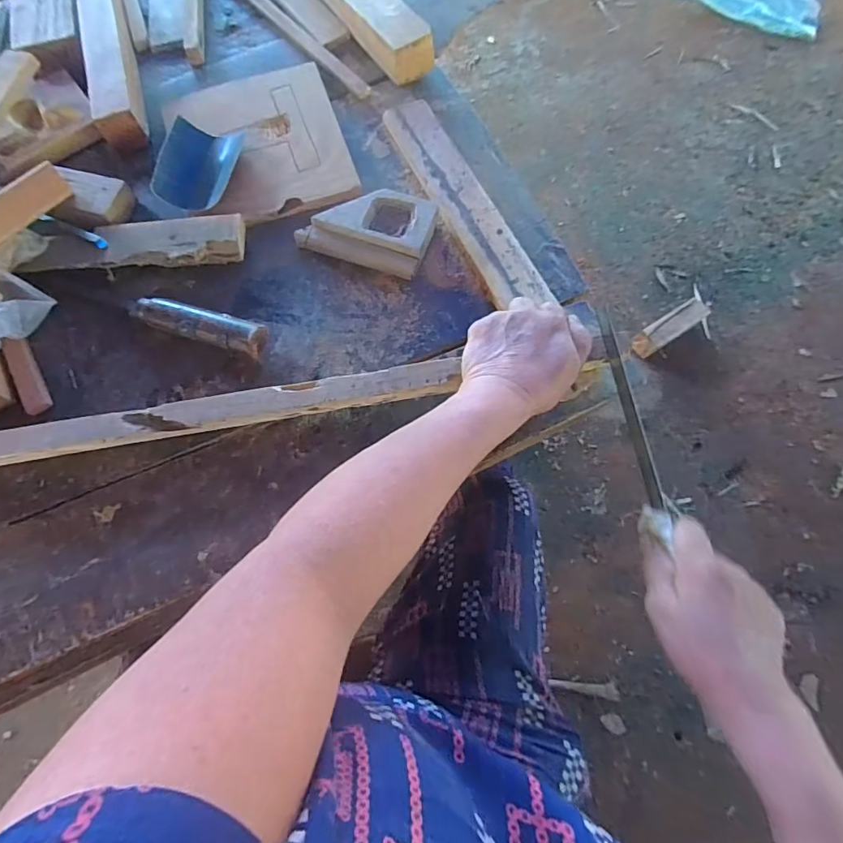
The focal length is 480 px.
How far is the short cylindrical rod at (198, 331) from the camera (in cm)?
44.5
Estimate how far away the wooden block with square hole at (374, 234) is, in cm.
47.5
